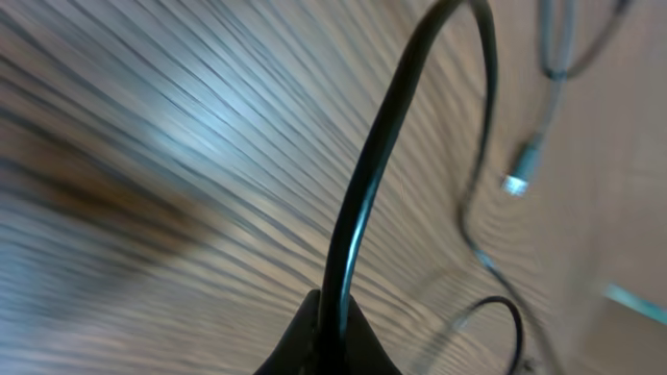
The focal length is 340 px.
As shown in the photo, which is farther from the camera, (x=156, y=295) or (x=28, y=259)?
(x=156, y=295)

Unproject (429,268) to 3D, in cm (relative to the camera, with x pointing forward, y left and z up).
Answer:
(23.6, -6.6, -5.6)

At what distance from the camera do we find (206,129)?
0.107 metres

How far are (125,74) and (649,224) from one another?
886 millimetres

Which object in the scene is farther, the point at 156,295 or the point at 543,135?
the point at 543,135

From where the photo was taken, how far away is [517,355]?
529 mm

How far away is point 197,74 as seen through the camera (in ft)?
0.328

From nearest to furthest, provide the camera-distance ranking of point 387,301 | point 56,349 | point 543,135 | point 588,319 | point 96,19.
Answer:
1. point 96,19
2. point 56,349
3. point 387,301
4. point 543,135
5. point 588,319

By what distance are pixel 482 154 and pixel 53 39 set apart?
21.9cm

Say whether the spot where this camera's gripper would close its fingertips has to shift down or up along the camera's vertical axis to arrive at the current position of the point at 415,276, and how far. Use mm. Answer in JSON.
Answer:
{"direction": "down", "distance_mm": 26}

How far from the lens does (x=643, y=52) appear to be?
36.2 cm

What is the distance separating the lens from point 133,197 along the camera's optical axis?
101 millimetres

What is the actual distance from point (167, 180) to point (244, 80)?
0.131 ft

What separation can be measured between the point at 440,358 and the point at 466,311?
0.169ft

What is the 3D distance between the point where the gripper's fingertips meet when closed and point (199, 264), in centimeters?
5.6

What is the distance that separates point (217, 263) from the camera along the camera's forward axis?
5.02 inches

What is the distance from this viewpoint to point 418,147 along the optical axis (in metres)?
0.179

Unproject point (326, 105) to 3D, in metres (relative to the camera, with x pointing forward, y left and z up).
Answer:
(0.133, 0.003, 0.032)

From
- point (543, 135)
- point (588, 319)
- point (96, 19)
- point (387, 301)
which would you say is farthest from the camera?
point (588, 319)

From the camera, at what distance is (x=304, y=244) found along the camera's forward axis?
0.152 metres

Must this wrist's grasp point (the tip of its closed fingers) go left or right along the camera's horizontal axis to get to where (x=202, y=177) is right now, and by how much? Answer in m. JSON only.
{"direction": "left", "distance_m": 0.043}

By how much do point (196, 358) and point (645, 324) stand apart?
4.388 feet

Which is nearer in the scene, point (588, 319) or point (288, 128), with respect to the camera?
point (288, 128)

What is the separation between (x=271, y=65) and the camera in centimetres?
11.3

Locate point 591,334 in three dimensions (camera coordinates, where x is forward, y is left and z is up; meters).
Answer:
(1.047, -0.803, -0.460)

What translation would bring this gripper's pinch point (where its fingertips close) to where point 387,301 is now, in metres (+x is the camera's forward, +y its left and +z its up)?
(0.121, -0.035, -0.039)
